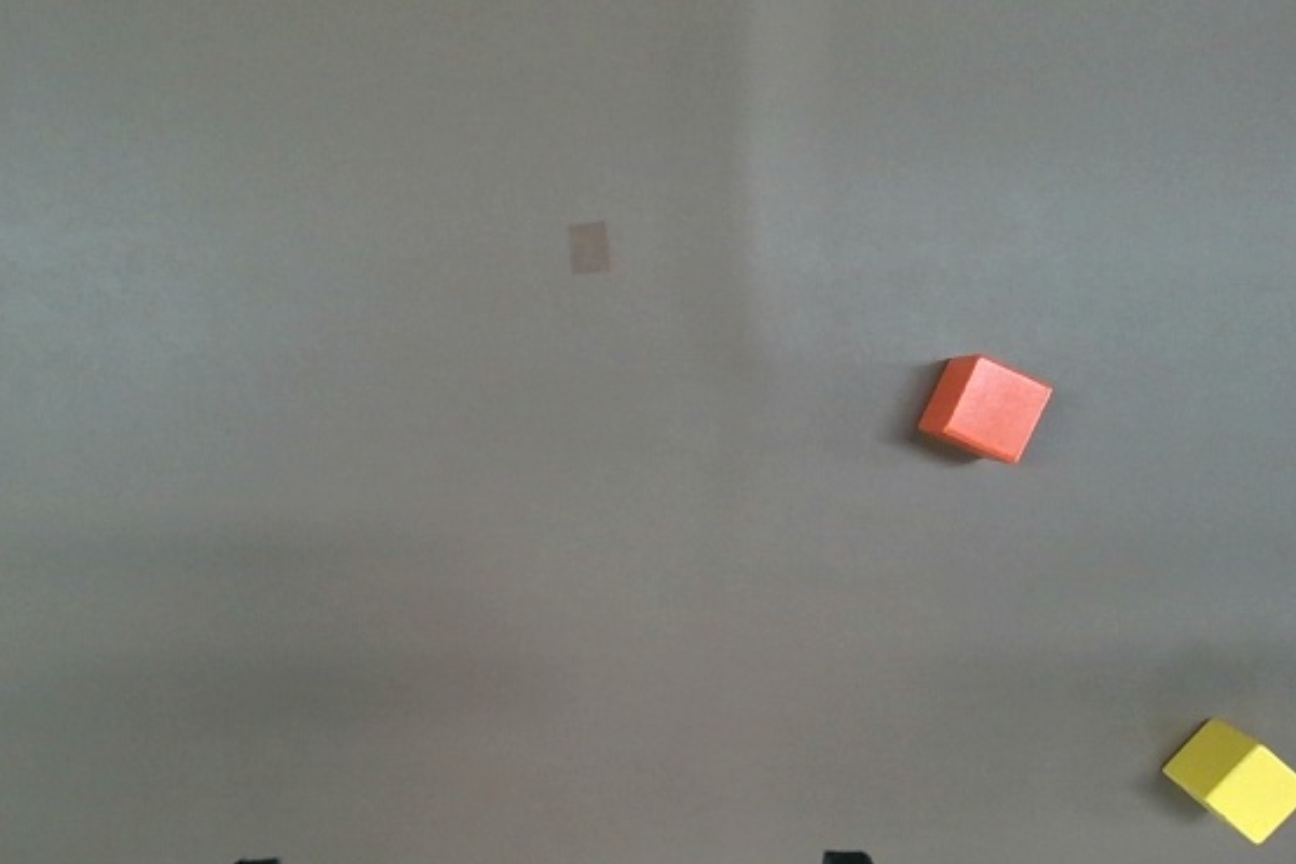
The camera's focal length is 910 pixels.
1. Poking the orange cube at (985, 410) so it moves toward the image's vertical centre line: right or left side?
Right
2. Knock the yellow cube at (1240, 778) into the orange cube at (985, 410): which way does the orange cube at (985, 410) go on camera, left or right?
Left
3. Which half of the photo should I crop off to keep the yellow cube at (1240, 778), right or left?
Left
